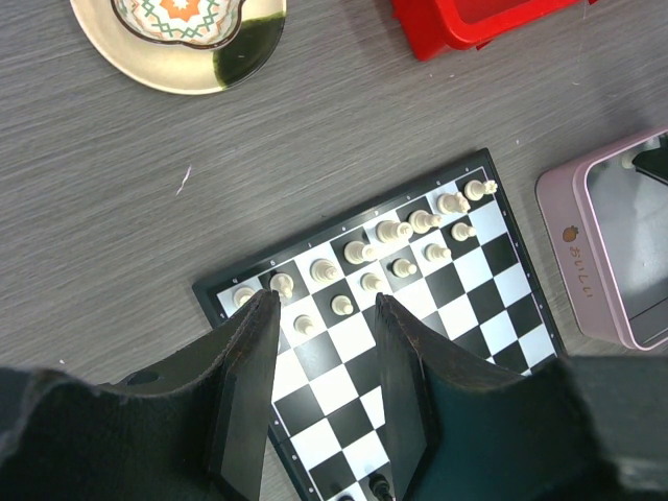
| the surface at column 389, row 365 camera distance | 11.1 cm. |
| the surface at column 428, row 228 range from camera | 34.4 cm. |
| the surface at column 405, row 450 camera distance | 9.0 cm. |
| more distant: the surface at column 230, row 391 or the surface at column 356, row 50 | The surface at column 356, row 50. |
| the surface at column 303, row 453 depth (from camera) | 32.6 cm. |
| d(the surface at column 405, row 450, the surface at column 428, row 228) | 27.0 cm. |
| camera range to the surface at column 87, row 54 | 29.5 cm. |
